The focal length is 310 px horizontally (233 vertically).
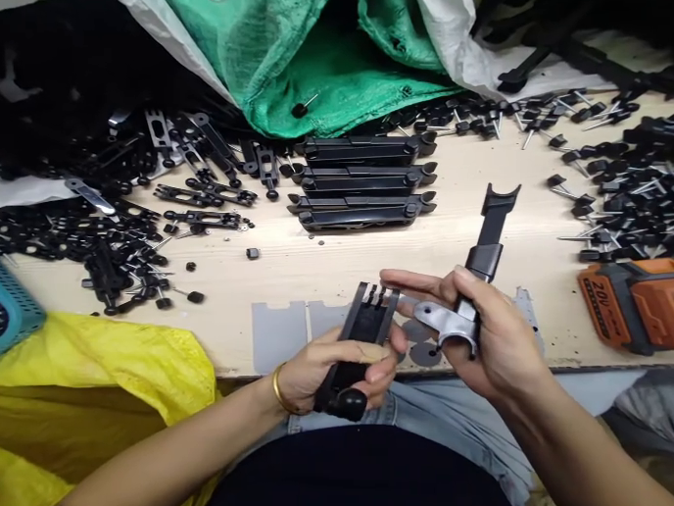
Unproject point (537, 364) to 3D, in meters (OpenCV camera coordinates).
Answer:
(0.116, 0.086, 0.184)

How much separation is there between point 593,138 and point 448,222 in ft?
0.69

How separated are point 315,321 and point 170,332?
17.4cm

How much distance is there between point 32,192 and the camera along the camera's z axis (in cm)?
36.3

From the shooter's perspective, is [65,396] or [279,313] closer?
[279,313]

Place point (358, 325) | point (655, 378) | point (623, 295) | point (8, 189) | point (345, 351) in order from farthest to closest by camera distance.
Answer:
point (655, 378) → point (8, 189) → point (623, 295) → point (358, 325) → point (345, 351)

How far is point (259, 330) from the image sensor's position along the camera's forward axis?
36.0 cm

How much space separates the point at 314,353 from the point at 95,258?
1.124 feet

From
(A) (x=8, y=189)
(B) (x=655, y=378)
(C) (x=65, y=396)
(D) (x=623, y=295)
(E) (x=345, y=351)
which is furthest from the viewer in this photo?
(B) (x=655, y=378)

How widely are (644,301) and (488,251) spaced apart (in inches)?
7.39

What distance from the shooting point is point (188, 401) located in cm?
32.0

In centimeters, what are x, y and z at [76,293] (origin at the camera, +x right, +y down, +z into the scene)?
(-34.3, 7.1, 38.3)

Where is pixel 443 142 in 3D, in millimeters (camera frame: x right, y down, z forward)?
(131, -180, 394)

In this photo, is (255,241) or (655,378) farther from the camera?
(655,378)

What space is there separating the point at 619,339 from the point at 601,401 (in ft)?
0.45

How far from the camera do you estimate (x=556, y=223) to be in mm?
368

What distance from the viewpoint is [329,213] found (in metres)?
0.35

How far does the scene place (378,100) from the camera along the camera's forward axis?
0.37m

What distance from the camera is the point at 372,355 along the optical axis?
22.0cm

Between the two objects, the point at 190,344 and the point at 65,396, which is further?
the point at 65,396

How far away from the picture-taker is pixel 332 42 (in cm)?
43.3

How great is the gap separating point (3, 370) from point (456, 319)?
54.4cm

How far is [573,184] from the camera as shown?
370mm
